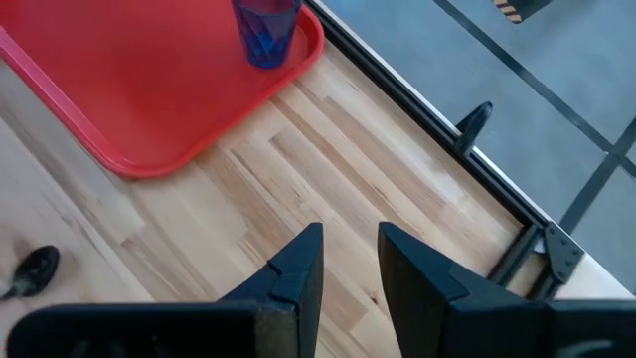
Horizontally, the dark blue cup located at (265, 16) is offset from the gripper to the left.
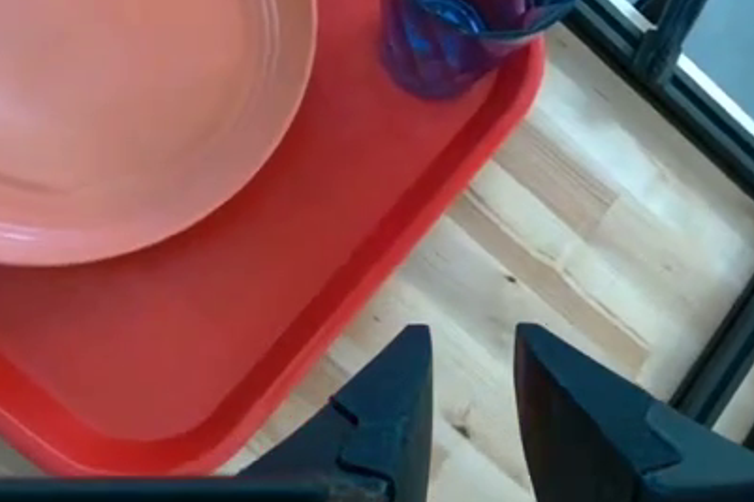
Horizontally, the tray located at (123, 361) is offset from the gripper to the left.
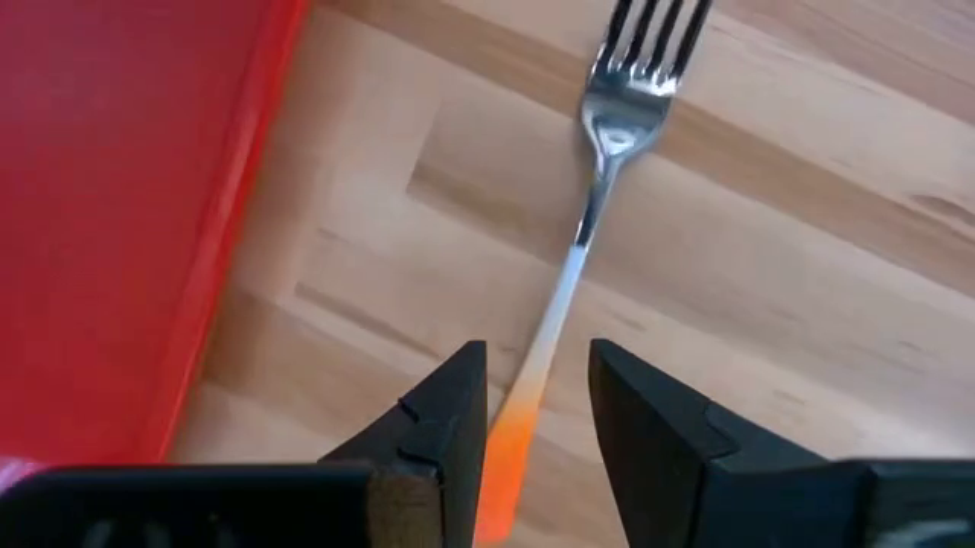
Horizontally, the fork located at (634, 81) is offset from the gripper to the right.
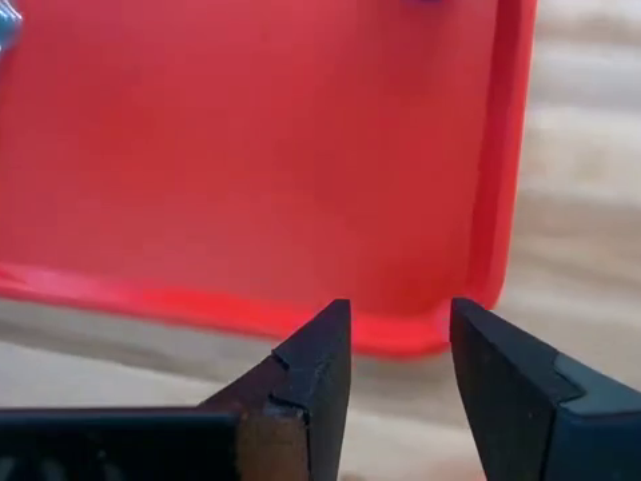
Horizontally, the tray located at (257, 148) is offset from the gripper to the left.
